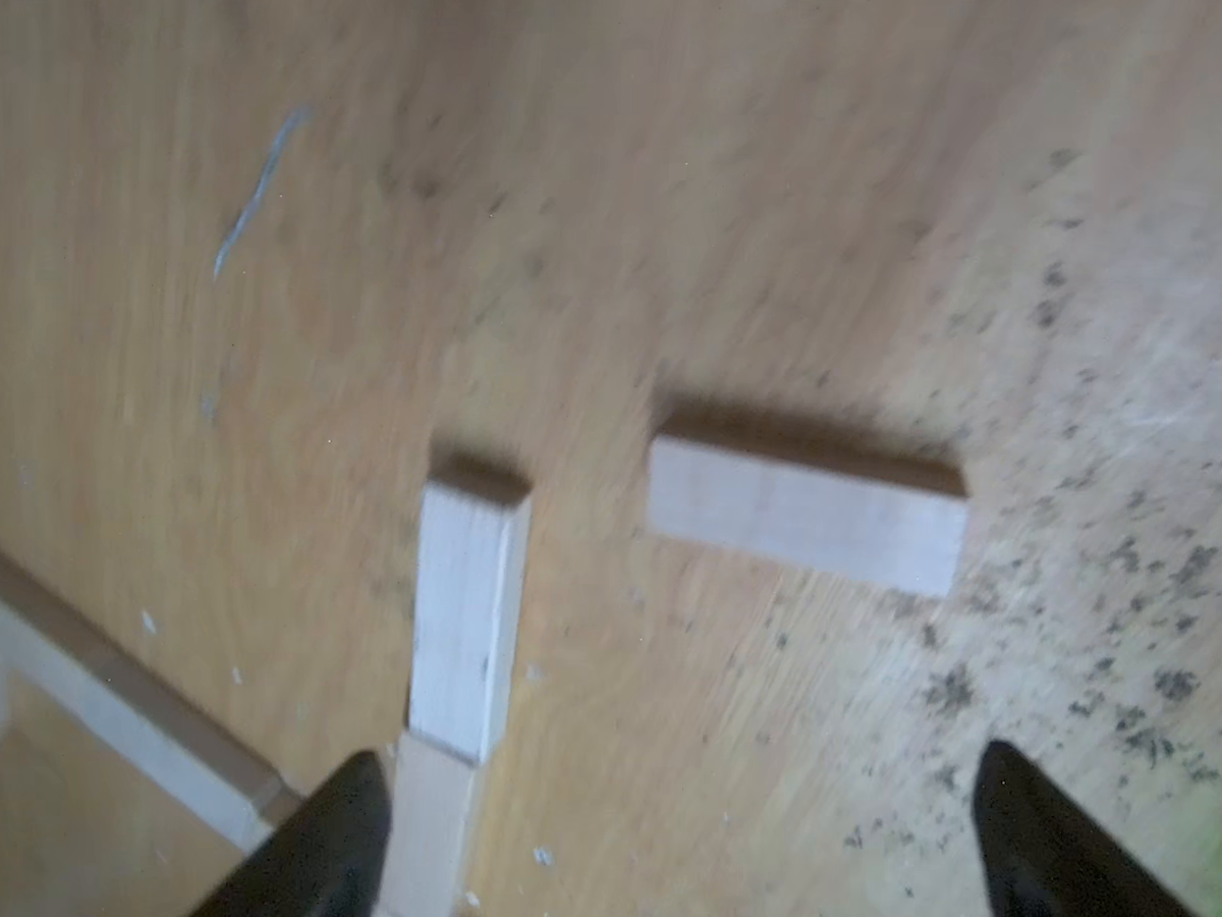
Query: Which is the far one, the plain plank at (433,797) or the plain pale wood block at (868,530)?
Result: plain plank
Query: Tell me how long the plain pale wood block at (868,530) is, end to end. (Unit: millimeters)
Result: 71
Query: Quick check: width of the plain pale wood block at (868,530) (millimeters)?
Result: 23
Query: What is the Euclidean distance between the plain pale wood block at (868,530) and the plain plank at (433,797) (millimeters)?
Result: 178
